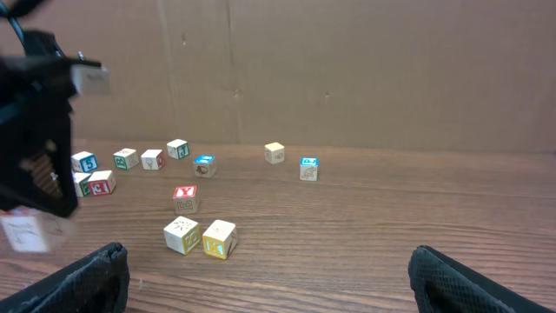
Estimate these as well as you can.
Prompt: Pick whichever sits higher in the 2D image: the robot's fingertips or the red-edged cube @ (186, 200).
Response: The red-edged cube @ (186, 200).

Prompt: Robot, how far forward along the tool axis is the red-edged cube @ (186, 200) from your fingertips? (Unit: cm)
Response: ~26.8 cm.

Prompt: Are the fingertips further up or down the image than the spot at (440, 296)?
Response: Up.

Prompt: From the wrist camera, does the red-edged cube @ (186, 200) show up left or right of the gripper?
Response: Left.

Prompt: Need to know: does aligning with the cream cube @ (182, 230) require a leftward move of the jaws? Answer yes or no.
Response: Yes.

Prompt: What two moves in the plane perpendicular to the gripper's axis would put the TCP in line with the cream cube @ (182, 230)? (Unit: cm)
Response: Left 11.2 cm, down 15.0 cm.

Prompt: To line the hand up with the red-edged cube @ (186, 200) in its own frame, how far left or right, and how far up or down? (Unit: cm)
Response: Left 13.0 cm, down 15.5 cm.

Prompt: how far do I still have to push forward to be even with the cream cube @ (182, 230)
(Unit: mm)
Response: ~195 mm.

